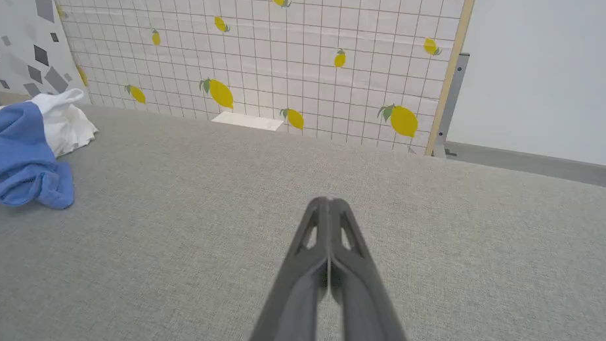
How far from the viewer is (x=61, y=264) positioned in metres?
0.28

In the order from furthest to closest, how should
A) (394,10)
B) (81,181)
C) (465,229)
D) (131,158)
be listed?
(394,10) > (131,158) > (81,181) > (465,229)

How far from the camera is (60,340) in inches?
8.98

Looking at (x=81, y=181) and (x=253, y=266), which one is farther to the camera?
(x=81, y=181)

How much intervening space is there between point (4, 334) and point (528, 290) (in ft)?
1.33

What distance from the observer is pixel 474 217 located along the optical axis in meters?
0.33

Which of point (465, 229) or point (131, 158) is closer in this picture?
point (465, 229)

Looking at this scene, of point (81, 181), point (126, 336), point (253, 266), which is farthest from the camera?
point (81, 181)

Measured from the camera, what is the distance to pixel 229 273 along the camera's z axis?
0.884ft

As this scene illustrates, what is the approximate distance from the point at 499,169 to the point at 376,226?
0.755 ft

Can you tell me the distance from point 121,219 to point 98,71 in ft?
3.60

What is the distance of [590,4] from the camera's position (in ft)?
2.65

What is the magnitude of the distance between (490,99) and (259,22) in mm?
747

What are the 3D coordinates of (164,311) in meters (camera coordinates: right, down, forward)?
(-0.103, 0.105, 0.244)

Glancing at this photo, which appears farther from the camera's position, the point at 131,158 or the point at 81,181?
the point at 131,158

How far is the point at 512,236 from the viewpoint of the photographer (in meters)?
0.31

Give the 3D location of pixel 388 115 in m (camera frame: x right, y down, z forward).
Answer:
(0.253, -0.160, 0.947)

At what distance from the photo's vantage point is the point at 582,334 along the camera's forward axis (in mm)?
225

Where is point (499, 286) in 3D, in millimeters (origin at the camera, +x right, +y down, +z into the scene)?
(164, 97, 258)

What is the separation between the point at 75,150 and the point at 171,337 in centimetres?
32.6

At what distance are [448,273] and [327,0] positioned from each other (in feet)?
2.55

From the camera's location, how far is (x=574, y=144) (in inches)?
39.19

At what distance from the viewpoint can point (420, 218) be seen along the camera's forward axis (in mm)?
328
